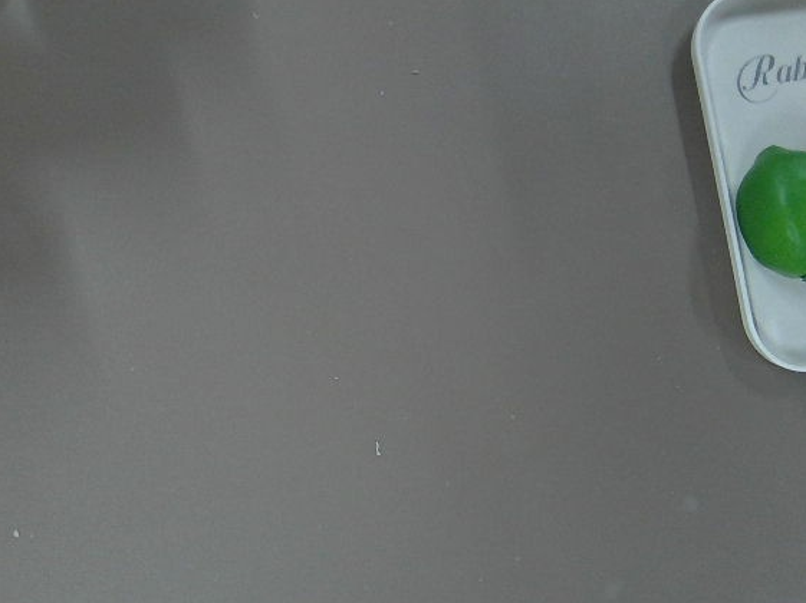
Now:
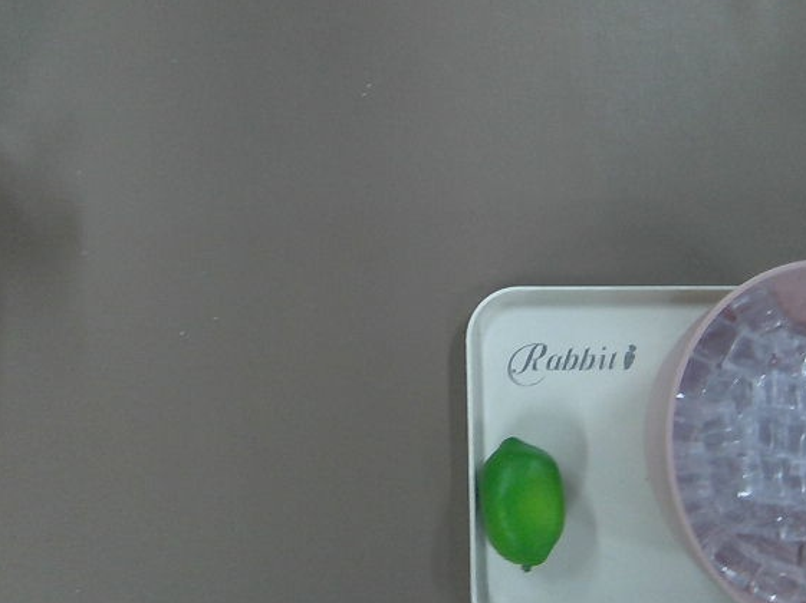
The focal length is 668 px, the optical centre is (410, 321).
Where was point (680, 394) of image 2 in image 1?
out of view
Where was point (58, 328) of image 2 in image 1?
[252, 106]
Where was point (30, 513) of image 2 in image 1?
[269, 308]
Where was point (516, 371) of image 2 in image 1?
[746, 87]
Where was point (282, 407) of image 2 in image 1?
[508, 159]
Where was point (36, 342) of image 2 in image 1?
[232, 125]
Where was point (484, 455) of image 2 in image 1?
[729, 181]
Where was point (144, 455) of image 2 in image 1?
[374, 231]
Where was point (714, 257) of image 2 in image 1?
out of view
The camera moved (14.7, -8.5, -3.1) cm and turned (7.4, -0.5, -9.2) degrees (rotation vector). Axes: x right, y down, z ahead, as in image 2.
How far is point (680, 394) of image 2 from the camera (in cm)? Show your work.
Match in image 1: out of view, so can't triangulate
Estimated depth ≈ 36.0 cm
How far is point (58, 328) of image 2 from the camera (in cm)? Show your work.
Match in image 1: (252, 106)
Lens distortion: small
Corrected for the turn = (252, 106) rotated by (-7.4, 0.5, 9.2) degrees = (292, 177)
Shift in x = 292 − 58 = 234 px
Pixels from centre = 292 − 410 = -118 px
Depth = (focal length × move right − pixels from centre × move ahead) ÷ shift = (668 × 14.7 − (-118) × (-3.1)) ÷ 234 = (9819.6 − 365.8) ÷ 234 = 9453.8 ÷ 234 = 40.4 cm
